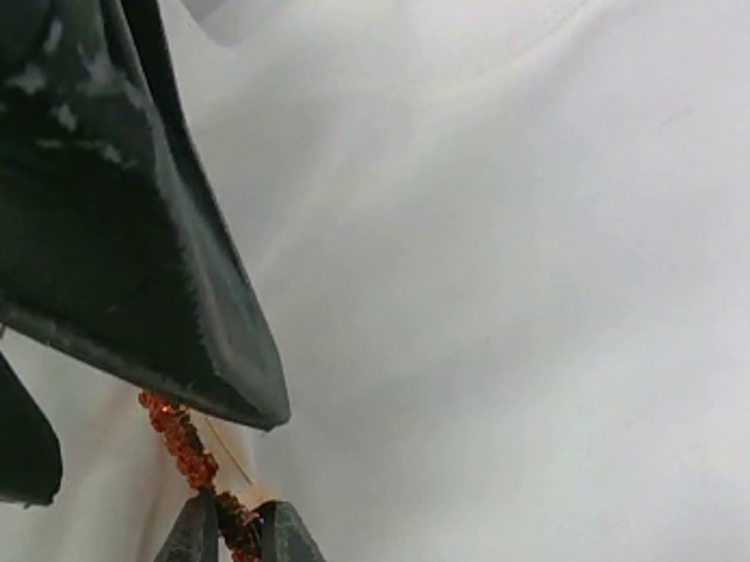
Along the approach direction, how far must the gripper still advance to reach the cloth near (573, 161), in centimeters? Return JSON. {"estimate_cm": 9.2}
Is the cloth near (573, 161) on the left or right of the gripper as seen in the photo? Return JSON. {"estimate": "right"}
